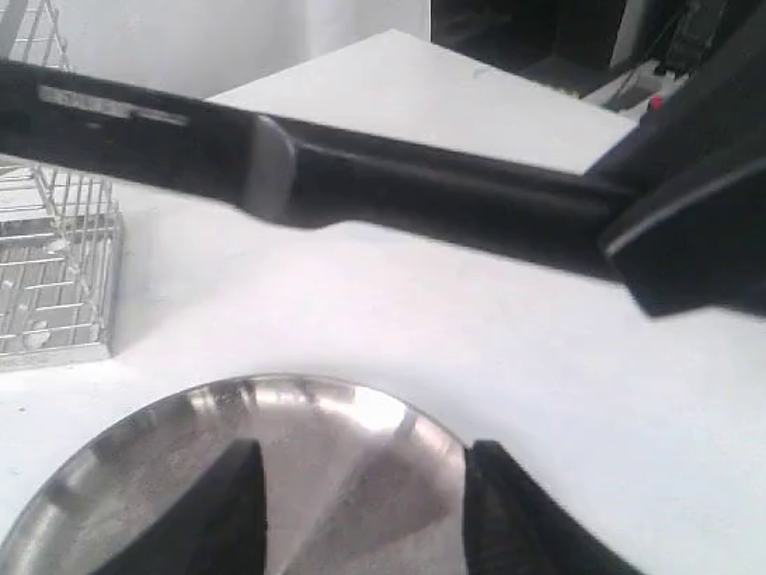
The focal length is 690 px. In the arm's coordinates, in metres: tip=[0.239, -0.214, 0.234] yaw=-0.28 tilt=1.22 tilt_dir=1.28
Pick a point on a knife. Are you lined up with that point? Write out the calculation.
Knife: pixel (331, 176)
Where the gripper would land, going straight down: below the picture
Gap right in the picture ≈ -0.008 m
Gap up in the picture ≈ 0.023 m
Picture right, in the arm's axes = (cos(yaw), sin(yaw)) = (cos(-0.28), sin(-0.28)) = (0.961, -0.276)
Picture up, in the arm's axes = (-sin(yaw), cos(yaw)) = (0.276, 0.961)
Move = gap right × picture right + gap up × picture up = -0.008 × (0.961, -0.276) + 0.023 × (0.276, 0.961) = (-0.001, 0.024) m
New position = tip + move = (0.239, -0.214) + (-0.001, 0.024) = (0.238, -0.190) m
Length of the move = √((-0.001)² + 0.024²) = 0.024 m
Lined up (within 0.02 m)? 0.024 ≥ 0.02, so no
